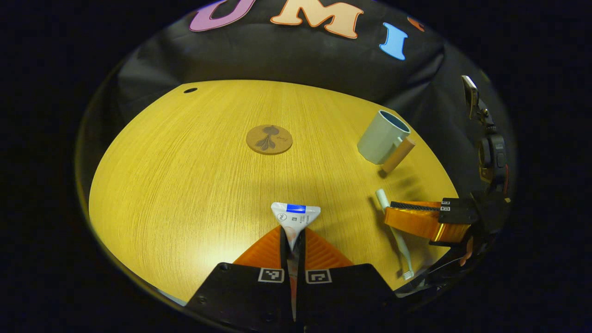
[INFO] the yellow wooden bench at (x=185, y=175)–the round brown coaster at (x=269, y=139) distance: 0.147 m
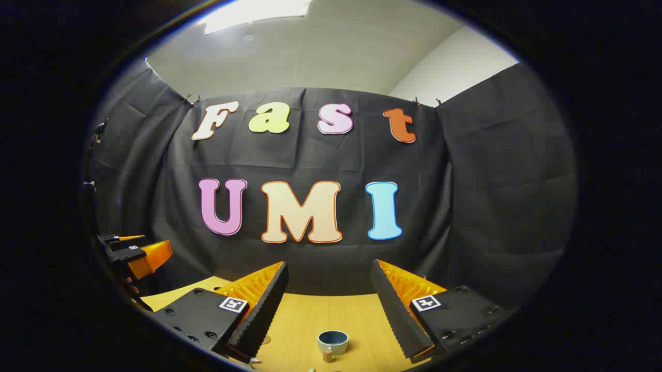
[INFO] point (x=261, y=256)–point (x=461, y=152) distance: 1.265 m
